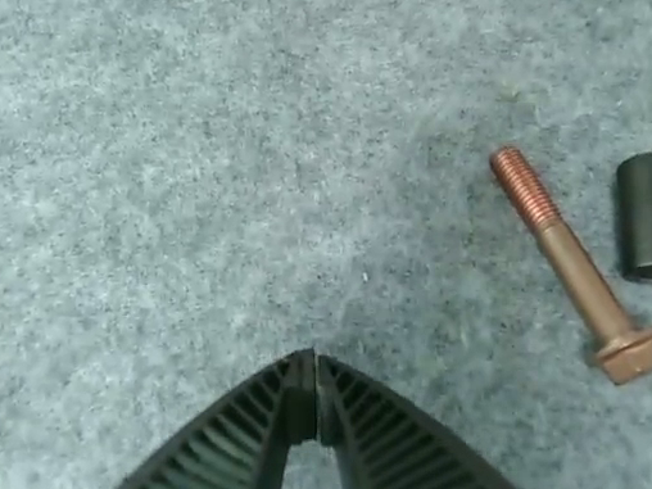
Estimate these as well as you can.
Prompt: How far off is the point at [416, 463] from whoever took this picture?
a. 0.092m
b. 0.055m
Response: a.

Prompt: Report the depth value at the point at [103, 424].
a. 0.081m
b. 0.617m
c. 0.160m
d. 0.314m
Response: c.

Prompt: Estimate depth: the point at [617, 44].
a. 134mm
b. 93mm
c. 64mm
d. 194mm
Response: d.

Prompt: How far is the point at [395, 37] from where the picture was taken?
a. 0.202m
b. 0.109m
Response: a.

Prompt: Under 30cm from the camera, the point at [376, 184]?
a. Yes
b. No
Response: a.

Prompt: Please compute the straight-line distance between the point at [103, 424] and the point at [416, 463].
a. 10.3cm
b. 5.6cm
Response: a.

